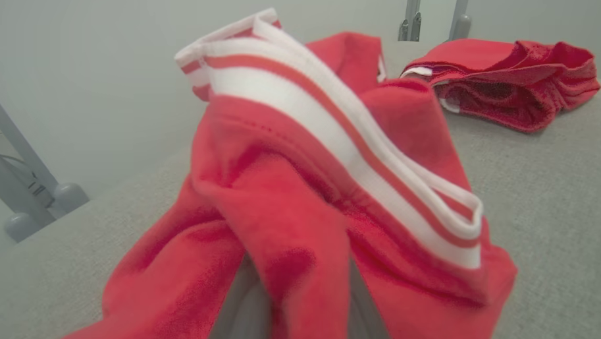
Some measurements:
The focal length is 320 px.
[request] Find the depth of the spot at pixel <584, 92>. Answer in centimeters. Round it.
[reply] Approximately 31cm
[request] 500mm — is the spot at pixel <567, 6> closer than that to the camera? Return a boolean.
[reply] False
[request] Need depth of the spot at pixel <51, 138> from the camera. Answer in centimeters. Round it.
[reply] Approximately 48cm
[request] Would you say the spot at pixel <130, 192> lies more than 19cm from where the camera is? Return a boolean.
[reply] True
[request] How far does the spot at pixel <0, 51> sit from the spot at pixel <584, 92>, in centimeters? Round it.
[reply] Approximately 66cm
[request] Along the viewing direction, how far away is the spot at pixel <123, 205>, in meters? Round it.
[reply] Approximately 0.27m
